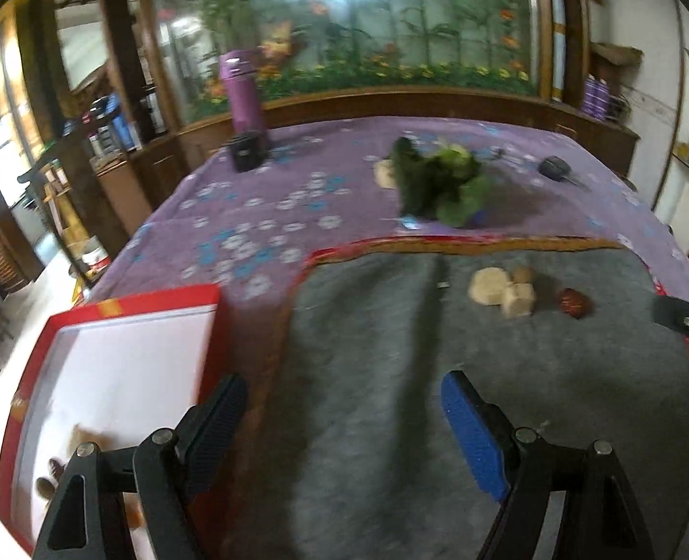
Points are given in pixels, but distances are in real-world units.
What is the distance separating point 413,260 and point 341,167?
0.822 ft

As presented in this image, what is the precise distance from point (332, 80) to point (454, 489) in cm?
140.7

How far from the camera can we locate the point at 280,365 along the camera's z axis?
7.63 inches

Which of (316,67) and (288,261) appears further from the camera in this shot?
(316,67)

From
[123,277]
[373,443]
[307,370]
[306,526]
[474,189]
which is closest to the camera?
[306,526]

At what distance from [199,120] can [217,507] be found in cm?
153.2

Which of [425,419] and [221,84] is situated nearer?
[425,419]

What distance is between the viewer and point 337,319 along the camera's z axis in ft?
0.708

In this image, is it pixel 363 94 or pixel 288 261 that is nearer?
pixel 288 261

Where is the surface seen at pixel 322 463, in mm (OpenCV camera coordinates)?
(-12, 101, 142)

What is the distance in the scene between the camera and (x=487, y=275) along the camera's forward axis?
8.35 inches

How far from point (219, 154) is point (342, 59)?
2.933 feet

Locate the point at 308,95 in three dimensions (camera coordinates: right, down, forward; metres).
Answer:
(-0.155, -0.818, 1.129)

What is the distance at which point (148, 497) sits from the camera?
0.138ft

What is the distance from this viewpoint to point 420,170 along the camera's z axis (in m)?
0.275

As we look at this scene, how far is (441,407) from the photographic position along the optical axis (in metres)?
0.162

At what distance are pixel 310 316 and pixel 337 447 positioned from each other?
3.90 inches

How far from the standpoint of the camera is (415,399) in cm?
16.5

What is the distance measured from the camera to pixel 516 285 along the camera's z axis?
0.193m

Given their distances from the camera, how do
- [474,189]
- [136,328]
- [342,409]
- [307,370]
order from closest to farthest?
[342,409], [307,370], [136,328], [474,189]

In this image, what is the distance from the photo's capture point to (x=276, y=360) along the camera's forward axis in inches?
7.75

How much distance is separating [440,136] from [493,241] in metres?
0.350

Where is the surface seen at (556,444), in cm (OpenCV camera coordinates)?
(13.1, 9.8, 12.7)
